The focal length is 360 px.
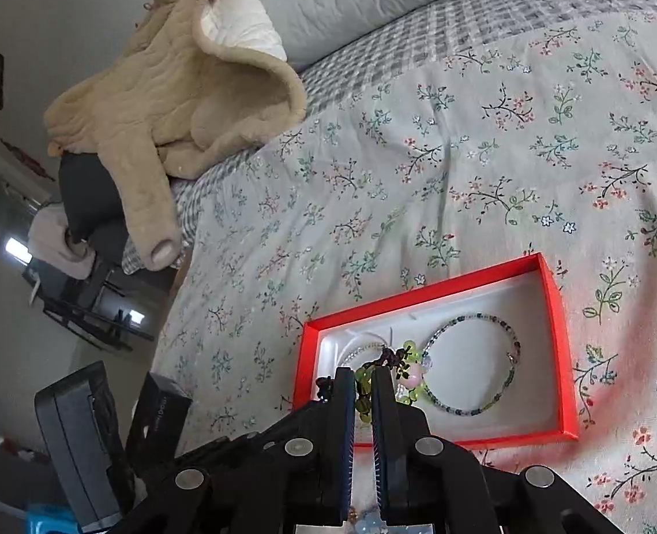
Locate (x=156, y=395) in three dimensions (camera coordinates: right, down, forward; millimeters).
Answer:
(-233, 166, 413)

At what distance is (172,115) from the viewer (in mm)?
874

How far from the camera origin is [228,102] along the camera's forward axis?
75.7cm

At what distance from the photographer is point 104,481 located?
98mm

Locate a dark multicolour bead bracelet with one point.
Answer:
(507, 342)

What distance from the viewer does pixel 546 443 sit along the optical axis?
0.152 meters

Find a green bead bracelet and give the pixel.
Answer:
[409, 351]

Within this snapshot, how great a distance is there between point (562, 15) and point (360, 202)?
337 millimetres

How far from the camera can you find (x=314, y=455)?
7.3 centimetres

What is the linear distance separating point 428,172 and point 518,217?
0.137 m

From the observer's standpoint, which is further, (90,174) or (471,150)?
(90,174)

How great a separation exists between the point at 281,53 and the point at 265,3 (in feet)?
0.623

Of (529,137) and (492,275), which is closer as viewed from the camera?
(492,275)

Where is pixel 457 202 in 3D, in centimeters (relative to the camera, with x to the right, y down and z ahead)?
(11.0, -5.7, 28.8)

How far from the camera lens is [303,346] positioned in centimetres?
26.1

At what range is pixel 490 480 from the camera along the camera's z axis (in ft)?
0.210

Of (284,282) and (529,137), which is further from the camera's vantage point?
(284,282)

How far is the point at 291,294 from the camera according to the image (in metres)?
0.386

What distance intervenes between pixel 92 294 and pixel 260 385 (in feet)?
4.798
